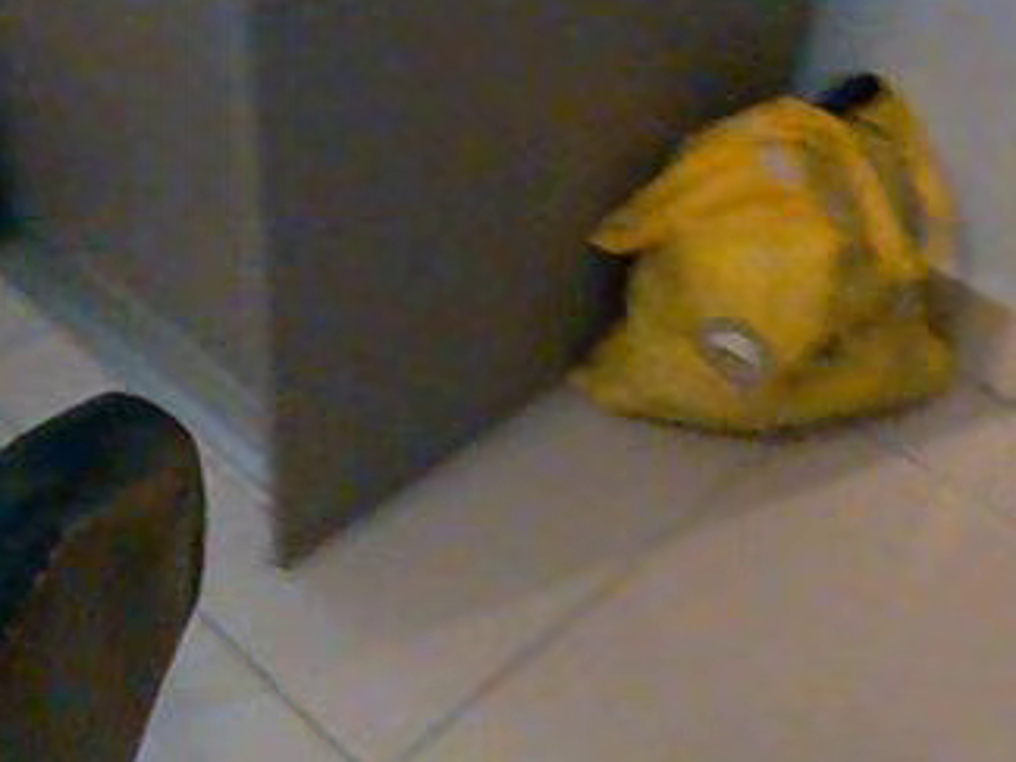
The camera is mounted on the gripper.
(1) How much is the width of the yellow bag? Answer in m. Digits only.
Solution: 0.262
